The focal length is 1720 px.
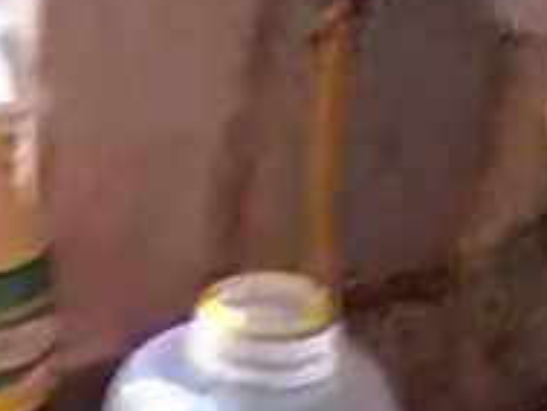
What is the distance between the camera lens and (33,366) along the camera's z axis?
32.48 inches

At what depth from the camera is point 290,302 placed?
2.338 ft

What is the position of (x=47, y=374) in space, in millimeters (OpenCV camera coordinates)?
(-111, 83, 834)

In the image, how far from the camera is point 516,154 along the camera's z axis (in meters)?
0.830

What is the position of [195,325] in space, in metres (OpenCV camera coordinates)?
(-0.033, 0.050, 0.713)

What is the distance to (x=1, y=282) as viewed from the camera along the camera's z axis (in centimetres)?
81.1

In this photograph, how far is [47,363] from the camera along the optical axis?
83.5 centimetres

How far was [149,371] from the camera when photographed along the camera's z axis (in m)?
0.728

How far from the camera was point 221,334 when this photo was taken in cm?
70.7

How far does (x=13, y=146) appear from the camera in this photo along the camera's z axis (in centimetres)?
82.9

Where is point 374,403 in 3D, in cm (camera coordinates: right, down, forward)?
(4.2, 8.3, 71.7)

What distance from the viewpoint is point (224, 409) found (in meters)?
0.709
